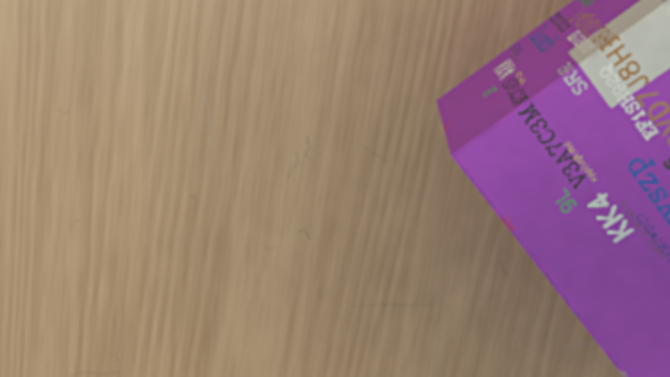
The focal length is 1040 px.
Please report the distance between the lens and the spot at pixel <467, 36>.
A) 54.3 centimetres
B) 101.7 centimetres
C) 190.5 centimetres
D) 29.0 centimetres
D
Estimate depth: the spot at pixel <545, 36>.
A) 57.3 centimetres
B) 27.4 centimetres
B
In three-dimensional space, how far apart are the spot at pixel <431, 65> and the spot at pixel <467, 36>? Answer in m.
0.013 metres
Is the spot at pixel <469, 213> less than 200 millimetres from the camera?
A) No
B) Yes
A
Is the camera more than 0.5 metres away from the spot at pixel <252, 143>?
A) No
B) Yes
A
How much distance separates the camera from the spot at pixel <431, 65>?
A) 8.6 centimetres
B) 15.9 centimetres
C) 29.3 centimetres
C
